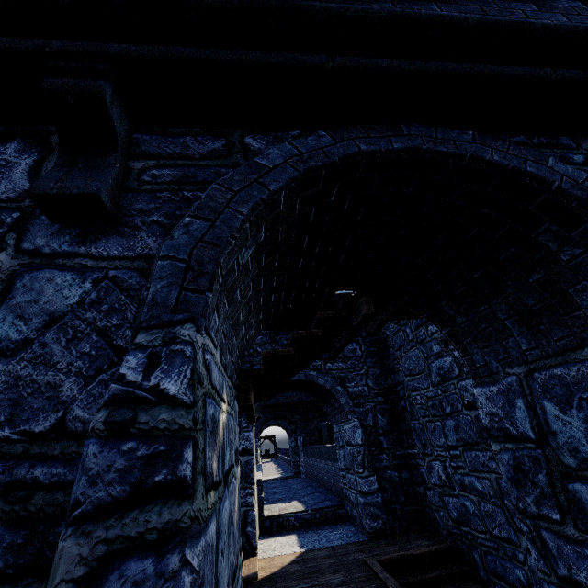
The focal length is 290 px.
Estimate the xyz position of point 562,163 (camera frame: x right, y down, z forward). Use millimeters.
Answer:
(1951, -944, 2135)

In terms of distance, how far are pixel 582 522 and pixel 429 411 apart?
5.12 m

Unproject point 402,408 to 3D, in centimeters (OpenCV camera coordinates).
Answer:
(321, 337, 866)

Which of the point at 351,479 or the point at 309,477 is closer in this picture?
the point at 351,479

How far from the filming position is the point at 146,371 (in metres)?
1.14

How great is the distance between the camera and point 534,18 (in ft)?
7.56

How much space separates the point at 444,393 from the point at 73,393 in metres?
7.23

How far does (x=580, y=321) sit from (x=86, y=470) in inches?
127

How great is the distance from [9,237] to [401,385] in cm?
901

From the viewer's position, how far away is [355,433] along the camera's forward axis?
27.6 ft

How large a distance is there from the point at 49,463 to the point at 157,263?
90 centimetres

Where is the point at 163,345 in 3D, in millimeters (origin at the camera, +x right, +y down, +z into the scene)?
(-545, 218, 1233)

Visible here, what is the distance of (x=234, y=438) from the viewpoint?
8.36 feet

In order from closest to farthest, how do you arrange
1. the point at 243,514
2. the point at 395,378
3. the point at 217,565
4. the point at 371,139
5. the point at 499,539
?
the point at 217,565, the point at 371,139, the point at 499,539, the point at 243,514, the point at 395,378

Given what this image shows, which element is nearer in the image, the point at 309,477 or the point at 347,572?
the point at 347,572

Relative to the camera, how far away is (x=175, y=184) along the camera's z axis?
1802 mm

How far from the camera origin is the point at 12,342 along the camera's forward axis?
50.6 inches

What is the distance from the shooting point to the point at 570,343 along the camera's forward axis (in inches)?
94.9

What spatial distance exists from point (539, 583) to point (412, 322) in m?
5.04

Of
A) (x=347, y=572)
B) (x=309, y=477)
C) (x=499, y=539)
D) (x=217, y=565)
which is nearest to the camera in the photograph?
(x=217, y=565)

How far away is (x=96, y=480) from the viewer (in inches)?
36.4

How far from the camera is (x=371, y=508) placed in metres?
7.62

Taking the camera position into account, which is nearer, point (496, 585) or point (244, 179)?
point (244, 179)
